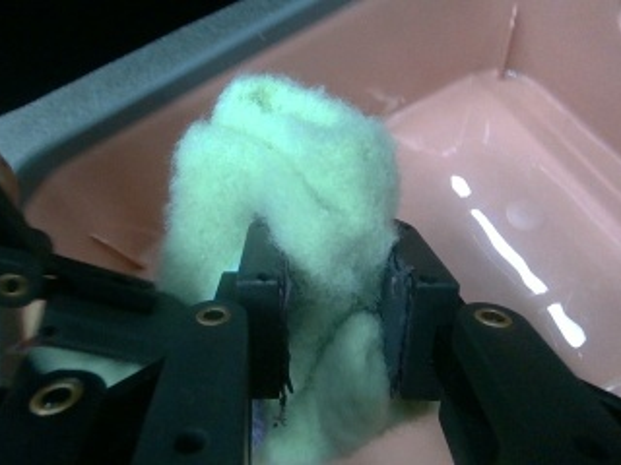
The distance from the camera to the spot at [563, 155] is 20.8cm.
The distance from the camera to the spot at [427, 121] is 23.3cm.
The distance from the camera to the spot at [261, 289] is 7.2cm.
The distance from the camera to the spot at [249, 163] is 8.1cm.
